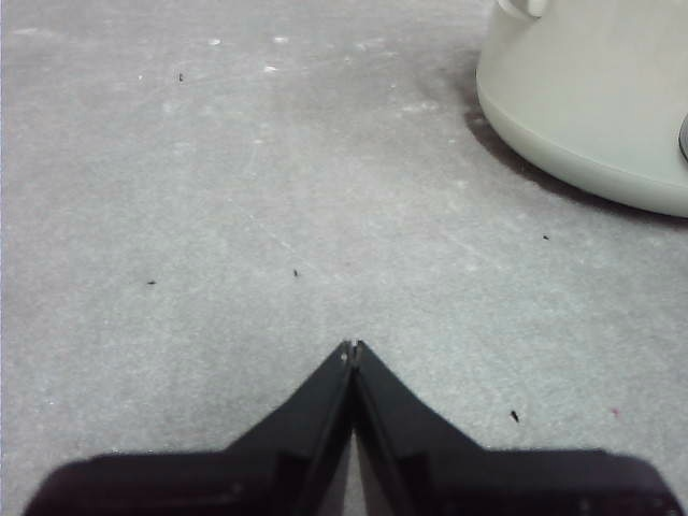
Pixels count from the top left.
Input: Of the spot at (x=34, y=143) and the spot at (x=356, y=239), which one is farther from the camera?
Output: the spot at (x=34, y=143)
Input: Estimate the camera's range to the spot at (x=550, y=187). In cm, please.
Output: 32 centimetres
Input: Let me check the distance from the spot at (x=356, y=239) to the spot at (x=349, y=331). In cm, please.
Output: 7 centimetres
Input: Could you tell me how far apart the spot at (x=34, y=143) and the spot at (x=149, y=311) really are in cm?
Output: 19 centimetres
